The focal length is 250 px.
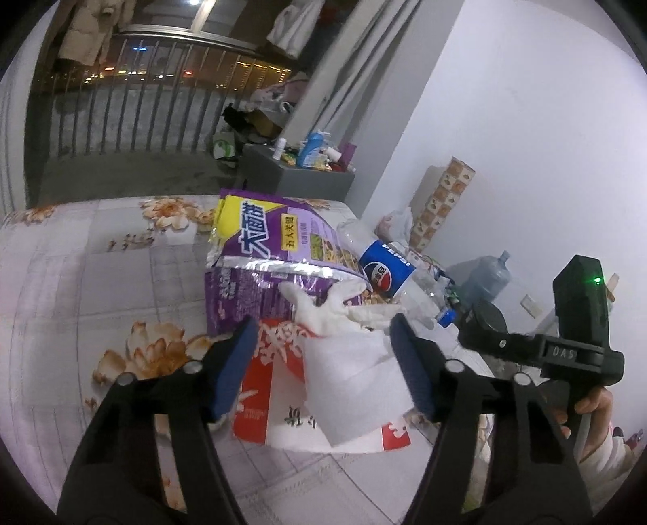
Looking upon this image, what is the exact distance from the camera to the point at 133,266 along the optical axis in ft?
0.763

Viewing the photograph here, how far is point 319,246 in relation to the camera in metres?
0.281

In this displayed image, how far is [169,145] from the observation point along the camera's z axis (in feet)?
5.604

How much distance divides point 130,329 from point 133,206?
0.756 feet

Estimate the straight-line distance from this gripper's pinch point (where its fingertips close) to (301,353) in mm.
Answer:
72

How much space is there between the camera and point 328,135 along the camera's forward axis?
102.7cm

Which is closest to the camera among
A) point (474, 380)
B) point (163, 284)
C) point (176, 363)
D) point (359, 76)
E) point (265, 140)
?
point (474, 380)

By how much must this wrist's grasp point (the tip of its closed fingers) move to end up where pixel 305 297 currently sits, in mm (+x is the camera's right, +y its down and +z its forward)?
(-17, 0, 82)

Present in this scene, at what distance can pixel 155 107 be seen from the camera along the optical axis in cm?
139.8

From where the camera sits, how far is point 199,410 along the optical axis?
55 millimetres

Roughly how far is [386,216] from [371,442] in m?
1.600

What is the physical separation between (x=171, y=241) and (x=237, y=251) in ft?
0.449

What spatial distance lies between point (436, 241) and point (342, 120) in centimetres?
109.0

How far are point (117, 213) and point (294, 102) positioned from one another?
1305 mm

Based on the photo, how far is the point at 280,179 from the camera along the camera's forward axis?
39.76 inches

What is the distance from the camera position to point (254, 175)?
1.118m

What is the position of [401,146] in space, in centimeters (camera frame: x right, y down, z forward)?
(44.8, -64.9, 130.0)

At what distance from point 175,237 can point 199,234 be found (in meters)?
0.037

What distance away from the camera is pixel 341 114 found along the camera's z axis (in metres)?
1.374

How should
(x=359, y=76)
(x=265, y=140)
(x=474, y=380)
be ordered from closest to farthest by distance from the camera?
(x=474, y=380)
(x=359, y=76)
(x=265, y=140)

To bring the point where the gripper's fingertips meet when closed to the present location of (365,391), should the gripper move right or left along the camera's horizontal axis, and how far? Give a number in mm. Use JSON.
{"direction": "right", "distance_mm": 29}

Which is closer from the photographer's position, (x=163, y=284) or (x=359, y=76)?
(x=163, y=284)

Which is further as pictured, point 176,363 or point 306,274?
point 306,274

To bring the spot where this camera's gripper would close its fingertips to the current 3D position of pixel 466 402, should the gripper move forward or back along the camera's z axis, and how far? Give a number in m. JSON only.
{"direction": "back", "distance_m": 0.075}

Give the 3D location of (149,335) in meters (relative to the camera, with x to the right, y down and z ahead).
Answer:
(-0.167, 0.074, 0.185)

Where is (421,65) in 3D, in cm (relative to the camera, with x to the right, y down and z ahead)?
(55.9, -112.1, 103.6)

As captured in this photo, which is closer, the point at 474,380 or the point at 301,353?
the point at 474,380
